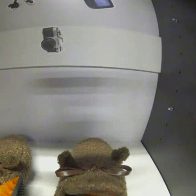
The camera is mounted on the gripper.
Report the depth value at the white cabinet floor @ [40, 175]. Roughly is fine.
It's roughly 18 cm from the lens.
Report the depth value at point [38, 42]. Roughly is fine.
It's roughly 20 cm from the lens.
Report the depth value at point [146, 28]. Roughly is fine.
It's roughly 22 cm from the lens.
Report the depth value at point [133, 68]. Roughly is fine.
It's roughly 24 cm from the lens.
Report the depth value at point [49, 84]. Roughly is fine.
It's roughly 22 cm from the lens.
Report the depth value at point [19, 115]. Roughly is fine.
It's roughly 23 cm from the lens.
